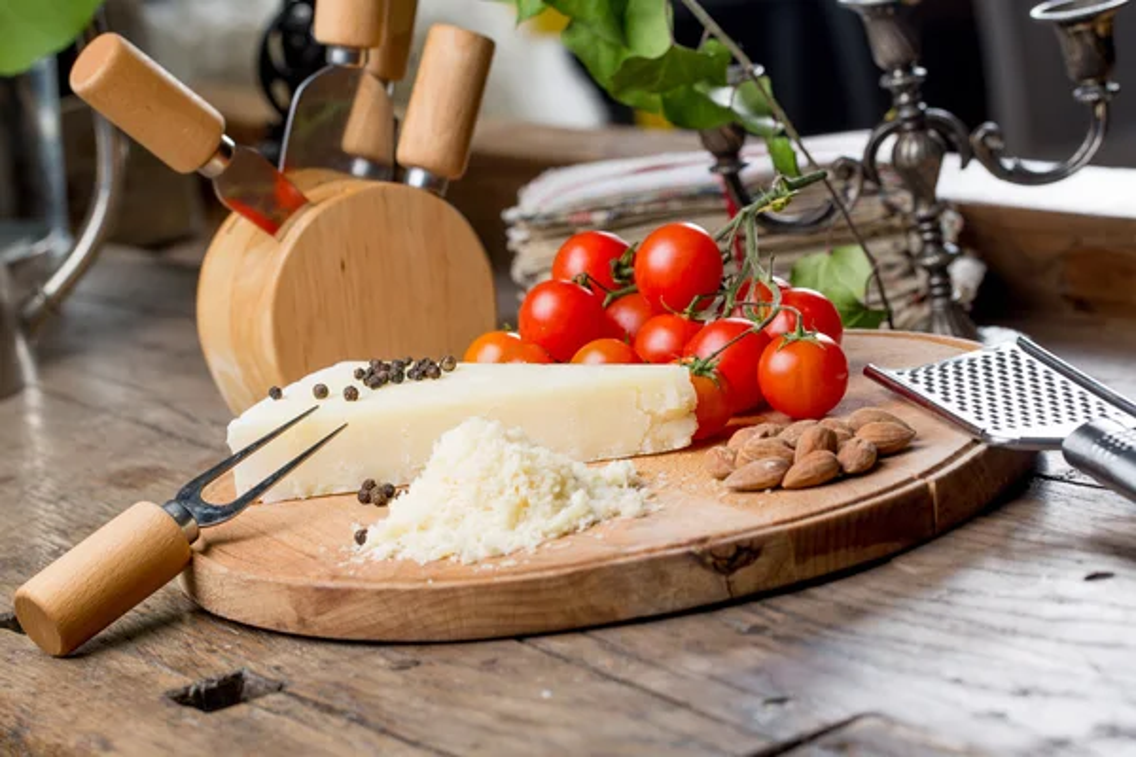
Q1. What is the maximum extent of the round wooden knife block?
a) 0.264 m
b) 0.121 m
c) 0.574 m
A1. b

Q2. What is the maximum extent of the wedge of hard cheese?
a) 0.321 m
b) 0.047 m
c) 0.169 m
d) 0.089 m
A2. c

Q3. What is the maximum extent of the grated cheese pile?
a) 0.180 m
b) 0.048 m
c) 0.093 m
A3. c

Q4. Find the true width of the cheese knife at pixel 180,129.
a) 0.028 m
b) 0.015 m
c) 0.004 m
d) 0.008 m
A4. a

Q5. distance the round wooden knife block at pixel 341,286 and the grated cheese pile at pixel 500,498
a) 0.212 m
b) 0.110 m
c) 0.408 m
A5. a

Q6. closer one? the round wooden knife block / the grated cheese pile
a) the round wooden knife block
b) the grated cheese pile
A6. b

